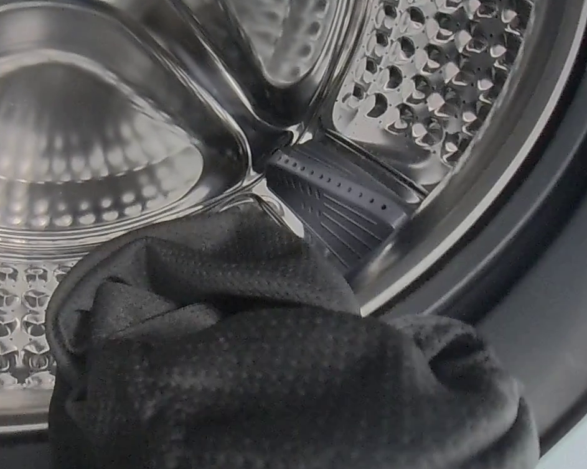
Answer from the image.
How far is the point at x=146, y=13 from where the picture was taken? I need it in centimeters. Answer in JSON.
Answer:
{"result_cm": 19.5}
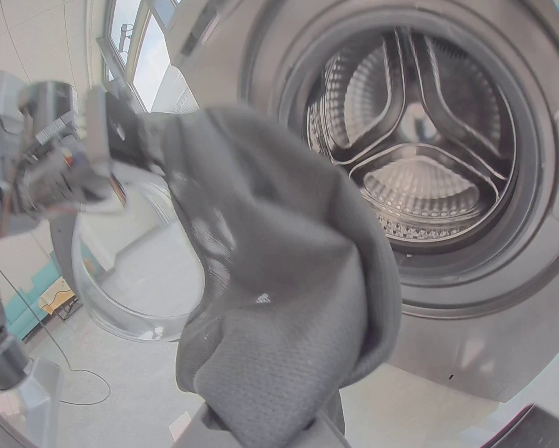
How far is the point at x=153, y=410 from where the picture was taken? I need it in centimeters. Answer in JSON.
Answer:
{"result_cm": 41.4}
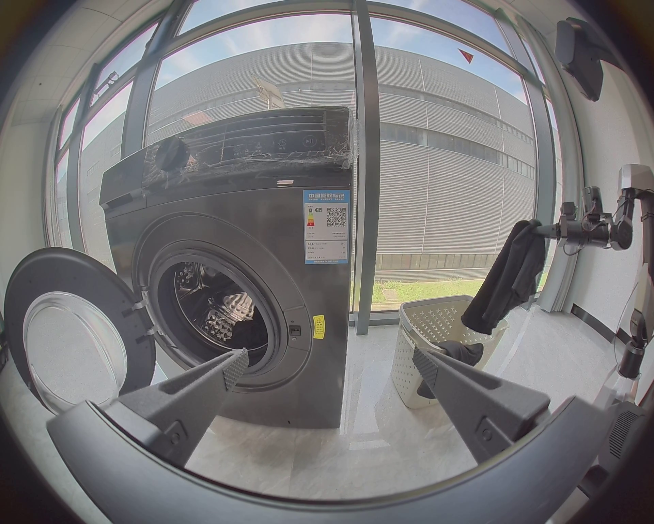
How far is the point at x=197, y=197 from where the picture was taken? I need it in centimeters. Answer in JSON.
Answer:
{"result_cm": 23.6}
